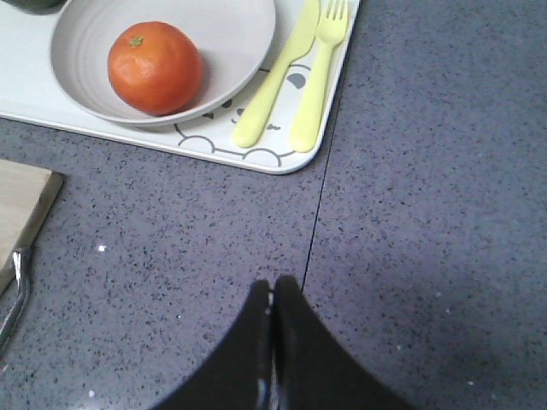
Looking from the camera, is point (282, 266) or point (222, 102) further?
point (222, 102)

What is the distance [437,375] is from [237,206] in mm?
176

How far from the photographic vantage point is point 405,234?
11.91 inches

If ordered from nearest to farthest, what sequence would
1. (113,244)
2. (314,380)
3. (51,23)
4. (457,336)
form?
1. (314,380)
2. (457,336)
3. (113,244)
4. (51,23)

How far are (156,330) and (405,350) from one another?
166 millimetres

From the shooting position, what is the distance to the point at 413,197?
314 mm

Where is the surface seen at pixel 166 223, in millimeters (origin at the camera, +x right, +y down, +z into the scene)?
(-80, 22, 324)

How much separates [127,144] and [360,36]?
0.227m

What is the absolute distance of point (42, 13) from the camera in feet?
1.417

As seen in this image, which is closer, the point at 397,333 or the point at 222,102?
the point at 397,333

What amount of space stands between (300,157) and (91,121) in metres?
0.185

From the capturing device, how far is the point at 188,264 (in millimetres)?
309

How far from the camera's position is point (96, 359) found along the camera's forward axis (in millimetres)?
287

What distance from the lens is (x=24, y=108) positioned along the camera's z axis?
0.379 m

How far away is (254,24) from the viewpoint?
396 mm

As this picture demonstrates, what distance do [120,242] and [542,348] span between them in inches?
11.63

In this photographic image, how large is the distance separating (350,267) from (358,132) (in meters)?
0.112

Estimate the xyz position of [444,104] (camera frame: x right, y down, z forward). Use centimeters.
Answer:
(14.1, -7.4, 34.5)

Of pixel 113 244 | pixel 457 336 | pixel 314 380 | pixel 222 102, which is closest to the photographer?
pixel 314 380

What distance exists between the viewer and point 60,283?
31.2 cm

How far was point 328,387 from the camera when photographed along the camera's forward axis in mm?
66

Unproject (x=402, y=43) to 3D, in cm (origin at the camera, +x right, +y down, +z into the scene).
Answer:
(11.7, -13.4, 37.5)

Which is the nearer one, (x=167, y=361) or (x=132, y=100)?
(x=167, y=361)
